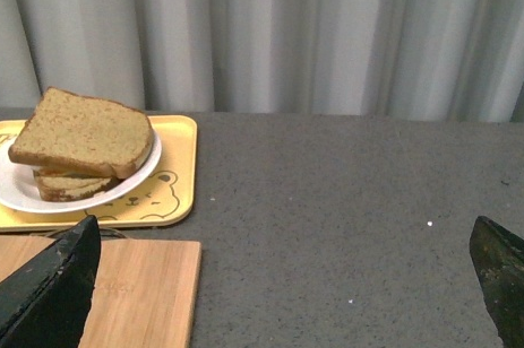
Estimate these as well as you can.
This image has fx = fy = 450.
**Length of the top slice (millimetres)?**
142 millimetres.

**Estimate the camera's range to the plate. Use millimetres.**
513 millimetres.

